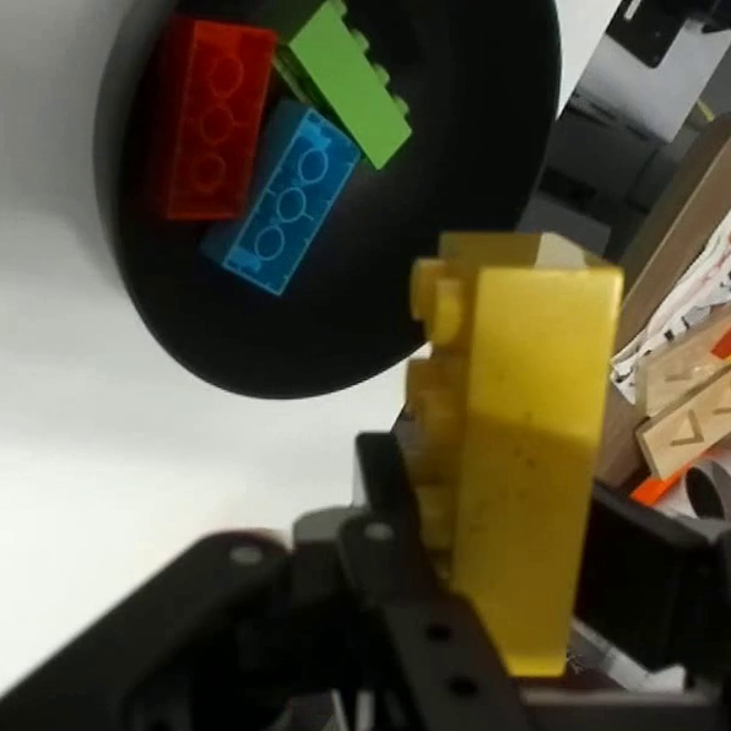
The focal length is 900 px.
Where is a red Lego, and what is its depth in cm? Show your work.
Location: (212, 77)
Opposite edges: (157, 114), (257, 130)
Apparent size = sqrt((257 - 157)^2 + (130 - 114)^2) = 101 px
True size: about 3.5 cm
Distance from the camera = focal length * true size / apparent size = 900 * 3.5 / 101 = 31.2 cm
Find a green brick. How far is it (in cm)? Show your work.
Location: (326, 69)
Opposite edges: (308, 101), (370, 62)
Apparent size = sqrt((370 - 308)^2 + (101 - 62)^2) = 73 px
True size: about 2.5 cm
Distance from the camera = focal length * true size / apparent size = 900 * 2.5 / 73 = 30.8 cm
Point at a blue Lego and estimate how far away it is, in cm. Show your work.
Location: (306, 163)
Opposite edges: (239, 275), (325, 119)
Apparent size = sqrt((325 - 239)^2 + (275 - 119)^2) = 178 px
True size: about 6.3 cm
Distance from the camera = focal length * true size / apparent size = 900 * 6.3 / 178 = 31.9 cm
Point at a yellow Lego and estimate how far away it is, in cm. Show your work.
Location: (513, 292)
Opposite edges: (418, 438), (594, 464)
Apparent size = sqrt((594 - 418)^2 + (464 - 438)^2) = 178 px
True size: about 2.5 cm
Distance from the camera = focal length * true size / apparent size = 900 * 2.5 / 178 = 12.6 cm
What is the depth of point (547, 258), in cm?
12.6
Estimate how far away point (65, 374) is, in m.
0.360
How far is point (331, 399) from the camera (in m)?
0.449
